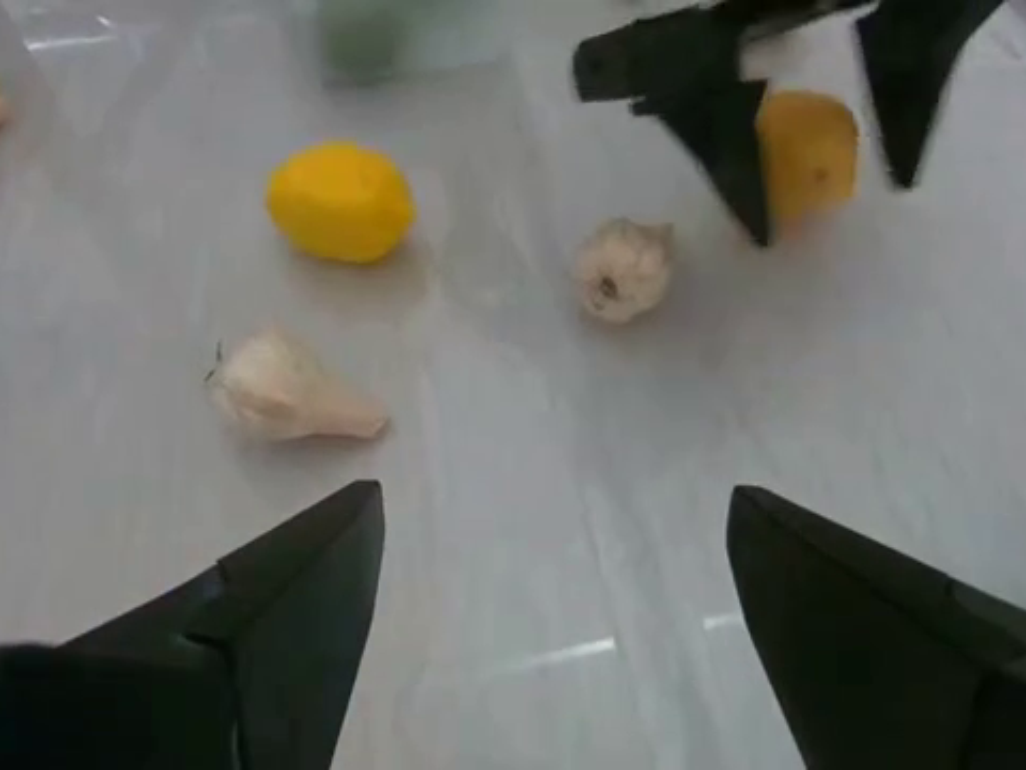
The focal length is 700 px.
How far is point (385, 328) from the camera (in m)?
0.305
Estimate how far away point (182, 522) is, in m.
0.259
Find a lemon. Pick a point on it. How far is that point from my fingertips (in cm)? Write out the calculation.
Where the fingertips would meet: pixel (566, 508), depth ~ 10.9 cm
Lemon: pixel (338, 202), depth ~ 29.3 cm
Ahead = object depth - fingertip depth = 29.3 - 10.9 = 18.4 cm
Right of the fingertips ~ -7.8 cm
Down from the fingertips ~ -9.7 cm
Straight-line distance = sqrt(ahead**2 + right**2 + down**2) = sqrt(18.4**2 + (-7.8)**2 + (-9.7)**2) = 22.2 cm
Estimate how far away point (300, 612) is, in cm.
7.1
